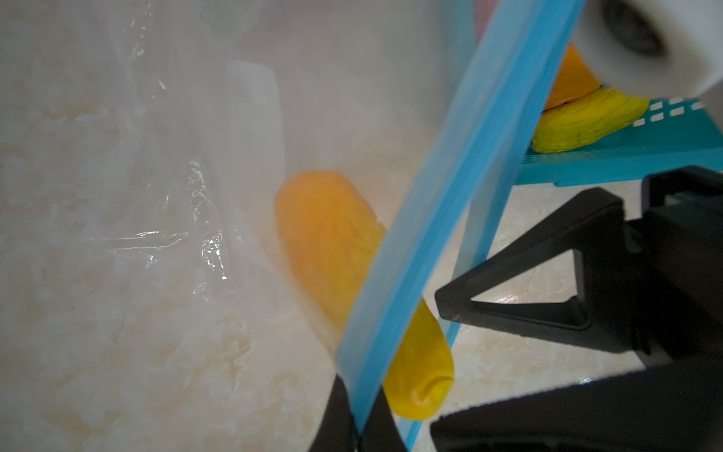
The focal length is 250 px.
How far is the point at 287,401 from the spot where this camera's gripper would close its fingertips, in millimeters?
230

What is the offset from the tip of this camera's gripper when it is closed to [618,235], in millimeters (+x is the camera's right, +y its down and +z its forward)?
(101, -45, 3)

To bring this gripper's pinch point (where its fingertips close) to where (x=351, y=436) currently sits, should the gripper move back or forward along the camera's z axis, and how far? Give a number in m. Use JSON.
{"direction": "back", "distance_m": 0.035}

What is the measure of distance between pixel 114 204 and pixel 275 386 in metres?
0.240

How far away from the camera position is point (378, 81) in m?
0.266

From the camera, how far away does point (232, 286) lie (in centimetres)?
26.4

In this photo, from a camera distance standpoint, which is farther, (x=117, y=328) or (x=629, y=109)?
(x=117, y=328)

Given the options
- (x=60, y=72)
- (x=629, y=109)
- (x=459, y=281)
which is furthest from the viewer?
(x=60, y=72)

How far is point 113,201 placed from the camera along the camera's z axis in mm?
256

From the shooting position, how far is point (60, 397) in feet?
0.844

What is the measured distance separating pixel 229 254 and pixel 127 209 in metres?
0.110

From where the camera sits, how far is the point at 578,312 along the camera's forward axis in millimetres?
111

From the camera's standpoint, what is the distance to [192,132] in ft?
0.848

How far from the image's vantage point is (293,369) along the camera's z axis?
0.883ft

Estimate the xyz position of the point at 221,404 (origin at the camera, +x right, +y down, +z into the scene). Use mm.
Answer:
(-143, 181, 266)

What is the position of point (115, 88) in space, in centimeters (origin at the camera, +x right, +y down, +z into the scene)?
(-24.5, -12.4, 25.4)

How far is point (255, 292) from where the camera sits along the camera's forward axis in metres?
0.265

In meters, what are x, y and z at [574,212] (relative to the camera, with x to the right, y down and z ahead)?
(0.088, -0.003, 0.103)

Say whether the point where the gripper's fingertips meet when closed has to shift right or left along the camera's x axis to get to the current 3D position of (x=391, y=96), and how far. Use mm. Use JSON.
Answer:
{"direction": "right", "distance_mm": 34}

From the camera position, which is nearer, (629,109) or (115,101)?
(629,109)

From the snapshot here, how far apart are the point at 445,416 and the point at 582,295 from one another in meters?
0.080

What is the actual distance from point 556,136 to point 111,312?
46.8 centimetres

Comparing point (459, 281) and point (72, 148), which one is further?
point (72, 148)

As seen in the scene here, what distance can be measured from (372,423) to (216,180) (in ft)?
0.859

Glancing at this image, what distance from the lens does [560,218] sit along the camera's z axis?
10.6cm

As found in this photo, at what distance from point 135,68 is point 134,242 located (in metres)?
0.165

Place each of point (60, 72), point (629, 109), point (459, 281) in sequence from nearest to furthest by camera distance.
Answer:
point (459, 281) → point (629, 109) → point (60, 72)
